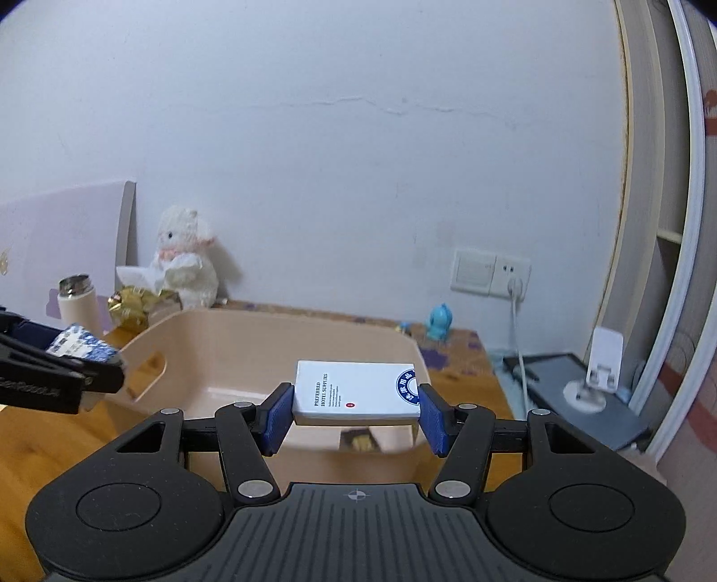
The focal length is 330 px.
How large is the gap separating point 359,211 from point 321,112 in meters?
0.226

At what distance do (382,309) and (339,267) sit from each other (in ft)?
0.422

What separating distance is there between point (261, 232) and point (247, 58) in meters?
0.409

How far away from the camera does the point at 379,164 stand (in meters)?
0.614

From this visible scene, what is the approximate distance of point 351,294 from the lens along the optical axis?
72.0 cm

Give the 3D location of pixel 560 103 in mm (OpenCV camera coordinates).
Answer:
(437, -449, 505)

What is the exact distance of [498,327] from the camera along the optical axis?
71.0cm

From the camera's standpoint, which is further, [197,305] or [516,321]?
[516,321]

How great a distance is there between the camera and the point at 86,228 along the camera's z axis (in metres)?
0.656

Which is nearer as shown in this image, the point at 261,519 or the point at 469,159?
the point at 261,519

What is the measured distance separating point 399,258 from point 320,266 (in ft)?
0.551

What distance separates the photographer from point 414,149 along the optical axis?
59.5 cm

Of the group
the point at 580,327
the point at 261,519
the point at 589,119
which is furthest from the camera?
the point at 580,327

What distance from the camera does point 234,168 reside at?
2.105 ft

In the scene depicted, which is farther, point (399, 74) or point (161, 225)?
point (161, 225)

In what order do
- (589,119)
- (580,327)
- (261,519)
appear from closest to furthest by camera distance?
(261,519), (589,119), (580,327)

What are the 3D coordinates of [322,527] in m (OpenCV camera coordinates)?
(-0.005, 0.035, 0.047)

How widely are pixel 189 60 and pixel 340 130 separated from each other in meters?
0.433

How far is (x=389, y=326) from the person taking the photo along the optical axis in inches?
27.47

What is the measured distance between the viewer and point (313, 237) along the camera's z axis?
0.683 metres

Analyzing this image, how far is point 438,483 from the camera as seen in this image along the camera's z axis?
0.197 feet

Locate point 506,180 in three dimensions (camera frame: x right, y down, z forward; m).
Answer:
(0.307, -0.271, 0.592)
